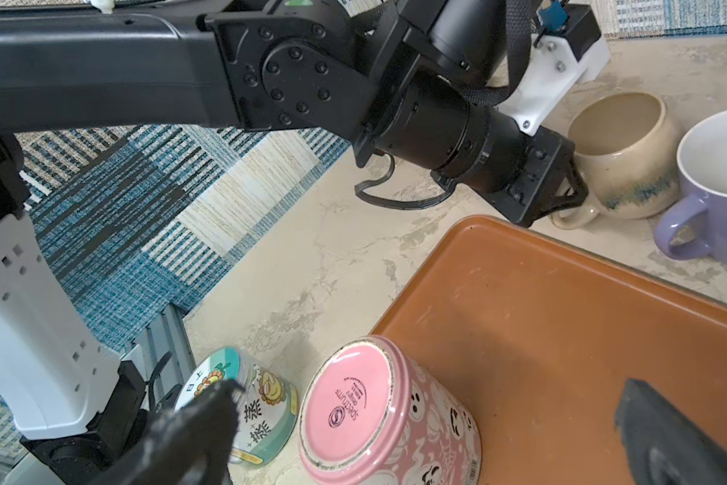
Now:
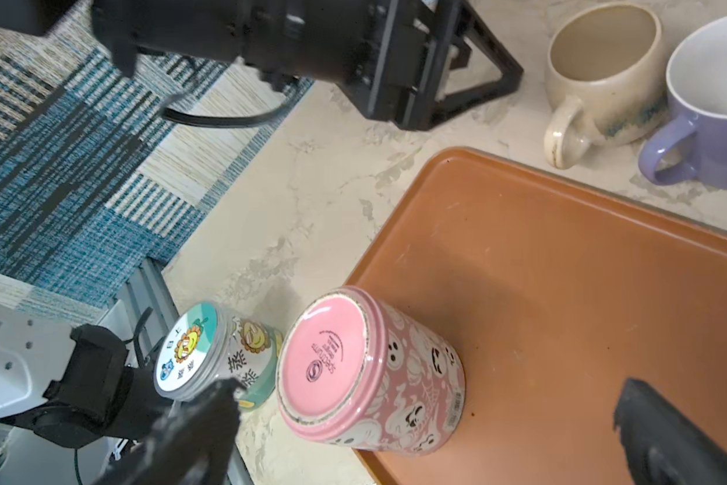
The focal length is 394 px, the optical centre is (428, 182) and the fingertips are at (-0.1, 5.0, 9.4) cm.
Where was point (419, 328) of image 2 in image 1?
[439, 387]
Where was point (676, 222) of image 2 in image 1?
[695, 300]
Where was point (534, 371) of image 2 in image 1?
[552, 443]
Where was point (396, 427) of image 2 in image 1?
out of view
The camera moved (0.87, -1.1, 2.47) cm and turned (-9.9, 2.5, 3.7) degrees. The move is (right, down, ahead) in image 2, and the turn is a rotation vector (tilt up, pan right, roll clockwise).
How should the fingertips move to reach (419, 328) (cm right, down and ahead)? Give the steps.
Match in image 1: (439, 387)
Lens distortion: small, but non-square pixels can throw off triangulation
Depth by eye: about 28.4 cm
Right of the camera: about -0.6 cm
Down from the camera: about 9.9 cm
Offset = (right, down, depth) - fingertips = (-0.6, 9.9, 28.4) - (-0.1, 5.0, 9.4) = (-0.5, 4.9, 19.0) cm
Would closing now pinch that exact spot? no
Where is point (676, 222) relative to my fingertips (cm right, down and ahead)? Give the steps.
Match in image 1: (695, 300)
Lens distortion: small, but non-square pixels can throw off triangulation
Depth by eye: about 28.7 cm
Right of the camera = (x - centre x) * depth / focal length = (676 - 428) * 28.7 / 394 = 18.1 cm
Down from the camera = (y - centre y) * depth / focal length = (222 - 182) * 28.7 / 394 = 2.9 cm
Offset = (right, down, depth) - fingertips = (18.1, 2.9, 28.7) - (-0.1, 5.0, 9.4) = (18.2, -2.1, 19.3) cm
Would closing now pinch that exact spot? no
